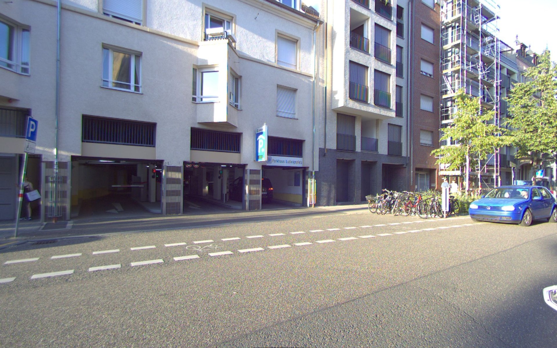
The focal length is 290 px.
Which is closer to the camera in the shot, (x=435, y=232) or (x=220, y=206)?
(x=435, y=232)

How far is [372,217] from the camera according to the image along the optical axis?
11892 mm

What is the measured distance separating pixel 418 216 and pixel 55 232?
13062mm

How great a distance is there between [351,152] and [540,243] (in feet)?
40.3

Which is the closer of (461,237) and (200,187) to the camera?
(461,237)

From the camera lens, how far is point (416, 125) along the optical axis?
22.7 m

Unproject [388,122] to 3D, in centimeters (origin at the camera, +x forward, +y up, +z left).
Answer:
(2104, 381, -791)

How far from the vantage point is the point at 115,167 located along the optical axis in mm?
31153

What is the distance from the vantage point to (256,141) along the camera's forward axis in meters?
14.2

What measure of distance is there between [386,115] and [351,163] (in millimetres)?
4169

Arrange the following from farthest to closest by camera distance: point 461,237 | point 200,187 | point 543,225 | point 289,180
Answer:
point 200,187, point 289,180, point 543,225, point 461,237

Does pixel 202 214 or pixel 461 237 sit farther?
pixel 202 214

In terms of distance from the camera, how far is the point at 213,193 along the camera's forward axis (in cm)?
1871

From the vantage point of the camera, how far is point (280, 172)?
1938 centimetres

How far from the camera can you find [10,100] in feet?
31.1

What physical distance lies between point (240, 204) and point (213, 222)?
460 centimetres

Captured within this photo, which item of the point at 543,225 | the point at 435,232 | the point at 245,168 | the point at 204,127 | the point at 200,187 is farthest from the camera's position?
the point at 200,187

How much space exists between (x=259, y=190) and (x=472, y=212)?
35.0 ft

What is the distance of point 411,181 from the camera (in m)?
22.5

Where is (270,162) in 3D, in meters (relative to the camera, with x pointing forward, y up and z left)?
(15.36, 0.71, 0.56)

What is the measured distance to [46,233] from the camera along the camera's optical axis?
8.09 m

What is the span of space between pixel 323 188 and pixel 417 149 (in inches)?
413

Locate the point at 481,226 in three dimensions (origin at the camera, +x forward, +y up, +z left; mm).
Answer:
(9492, -1602, -6671)
